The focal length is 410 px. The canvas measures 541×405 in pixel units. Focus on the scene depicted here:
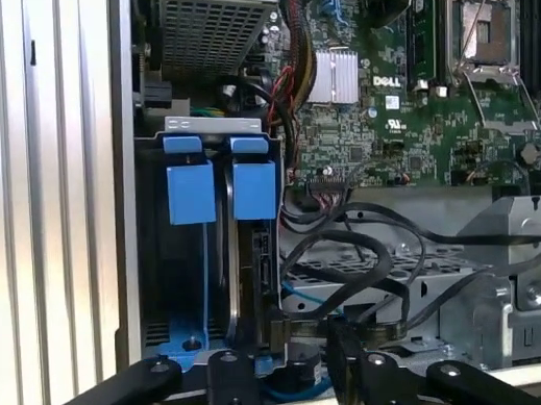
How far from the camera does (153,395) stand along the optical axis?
97 millimetres

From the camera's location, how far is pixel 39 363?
30.8cm

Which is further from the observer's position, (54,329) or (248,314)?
(54,329)

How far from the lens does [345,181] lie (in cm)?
34.8

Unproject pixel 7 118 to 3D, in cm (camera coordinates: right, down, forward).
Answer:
(-19.8, -6.4, 30.4)

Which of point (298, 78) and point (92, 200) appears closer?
point (298, 78)

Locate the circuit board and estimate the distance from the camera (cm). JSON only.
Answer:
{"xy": [396, 76], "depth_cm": 36.4}

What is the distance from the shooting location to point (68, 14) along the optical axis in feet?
1.043

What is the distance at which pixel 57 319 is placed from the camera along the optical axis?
313 millimetres

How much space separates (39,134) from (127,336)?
8.44 inches

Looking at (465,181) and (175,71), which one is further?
(465,181)

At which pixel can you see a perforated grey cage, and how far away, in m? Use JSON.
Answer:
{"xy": [436, 283], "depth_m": 0.284}

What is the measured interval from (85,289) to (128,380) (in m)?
0.248

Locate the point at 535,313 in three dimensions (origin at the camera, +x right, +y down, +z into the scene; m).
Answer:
(0.197, 0.083, 0.308)

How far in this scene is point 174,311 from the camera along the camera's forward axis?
0.918ft

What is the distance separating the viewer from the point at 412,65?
0.361 metres

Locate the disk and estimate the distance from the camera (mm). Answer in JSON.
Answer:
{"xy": [251, 253], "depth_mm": 198}

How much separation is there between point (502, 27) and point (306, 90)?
0.240m

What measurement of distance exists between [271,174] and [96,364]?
0.234 meters

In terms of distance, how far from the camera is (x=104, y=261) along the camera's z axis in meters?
0.325
